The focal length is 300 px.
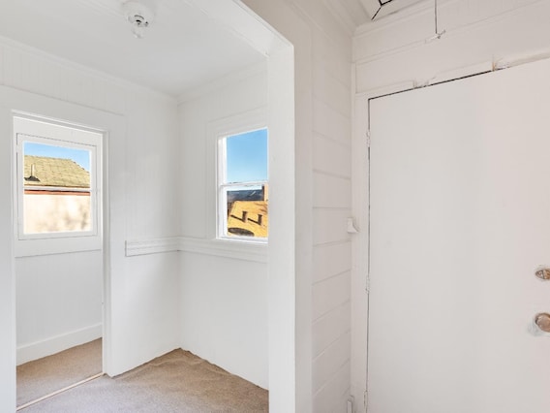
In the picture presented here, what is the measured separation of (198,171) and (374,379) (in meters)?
2.16

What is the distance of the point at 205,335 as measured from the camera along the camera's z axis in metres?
2.77

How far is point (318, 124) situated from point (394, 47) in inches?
27.8

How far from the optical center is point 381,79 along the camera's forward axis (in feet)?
5.83

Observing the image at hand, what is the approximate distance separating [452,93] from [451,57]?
7.7 inches

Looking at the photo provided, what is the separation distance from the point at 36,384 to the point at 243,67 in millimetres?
3024

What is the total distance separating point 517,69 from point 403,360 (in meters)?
1.58

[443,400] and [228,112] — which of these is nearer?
[443,400]

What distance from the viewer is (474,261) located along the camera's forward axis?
1.50 m

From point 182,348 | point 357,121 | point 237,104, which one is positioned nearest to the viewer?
point 357,121

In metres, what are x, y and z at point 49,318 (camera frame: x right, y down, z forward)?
(-2.20, 1.09, 2.98)

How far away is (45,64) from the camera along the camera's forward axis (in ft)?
7.21

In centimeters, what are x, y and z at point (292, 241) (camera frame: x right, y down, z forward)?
(8, 16, 141)

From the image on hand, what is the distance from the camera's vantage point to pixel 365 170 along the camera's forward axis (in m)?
1.82

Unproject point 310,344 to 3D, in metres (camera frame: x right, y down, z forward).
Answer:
(0.18, 0.68, 1.50)

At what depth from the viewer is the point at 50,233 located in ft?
9.97

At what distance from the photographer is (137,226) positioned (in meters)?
2.73

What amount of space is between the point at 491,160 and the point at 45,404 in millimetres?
3270

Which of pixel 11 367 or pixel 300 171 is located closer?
pixel 300 171

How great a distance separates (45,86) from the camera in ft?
7.22

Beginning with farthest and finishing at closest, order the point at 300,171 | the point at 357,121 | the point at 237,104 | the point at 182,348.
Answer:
the point at 182,348 > the point at 237,104 > the point at 357,121 > the point at 300,171

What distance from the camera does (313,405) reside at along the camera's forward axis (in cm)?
151
